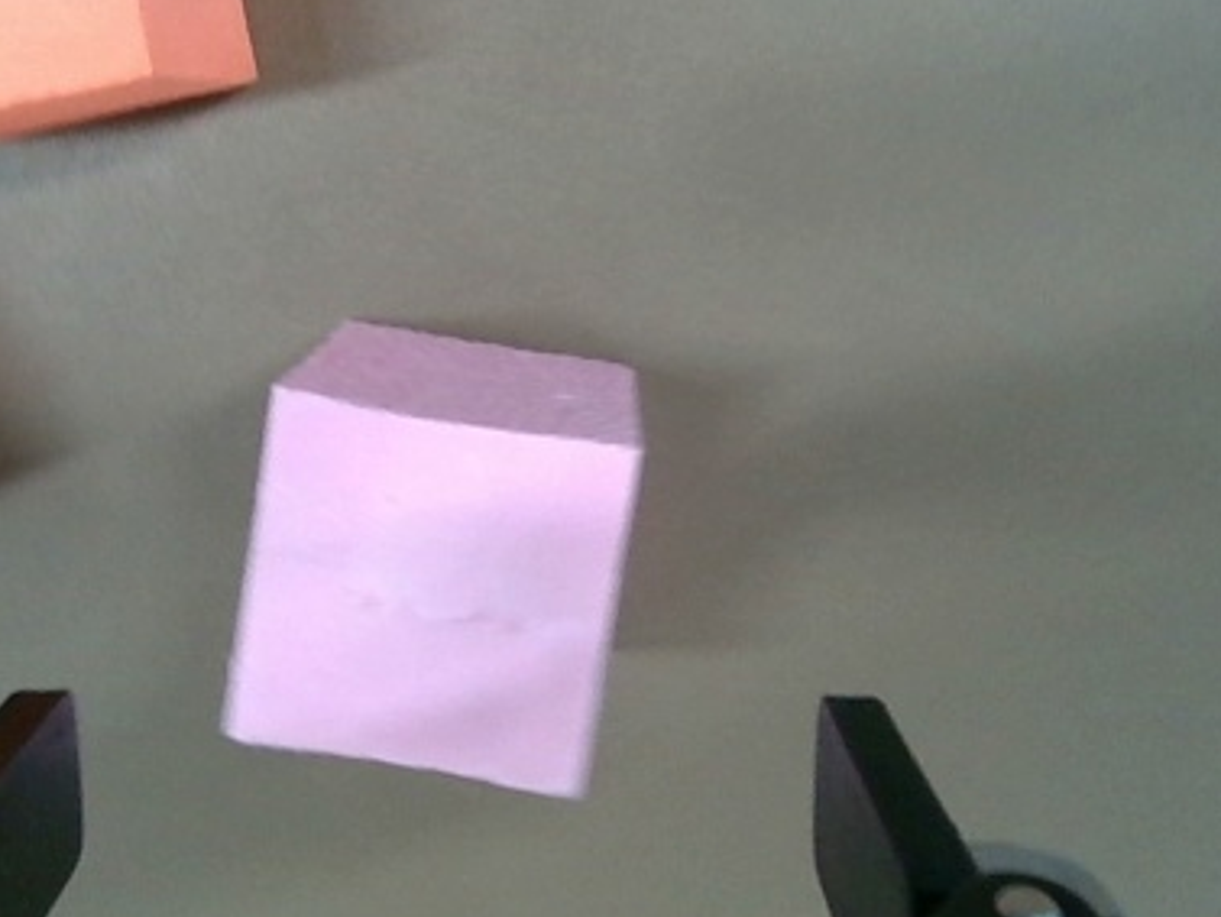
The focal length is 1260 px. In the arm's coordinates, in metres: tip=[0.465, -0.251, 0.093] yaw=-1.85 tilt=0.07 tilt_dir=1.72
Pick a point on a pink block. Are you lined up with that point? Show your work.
Pink block: pixel (445, 497)
Spot straight below the gripper: (480, 640)
Offset right in the picture ≈ -0.005 m
Offset up in the picture ≈ 0.024 m
Picture right, in the arm's axes = (cos(yaw), sin(yaw)) = (cos(-1.85), sin(-1.85)) = (-0.276, -0.961)
Picture up, in the arm's axes = (-sin(yaw), cos(yaw)) = (0.961, -0.276)
Move = offset right × picture right + offset up × picture up = -0.005 × (-0.276, -0.961) + 0.024 × (0.961, -0.276) = (0.024, -0.002) m
New position = tip + move = (0.465, -0.251) + (0.024, -0.002) = (0.489, -0.253) m
Length of the move = √(0.024² + (-0.002)²) = 0.024 m
Lined up (within 0.02 m)? 0.024 ≥ 0.02, so no
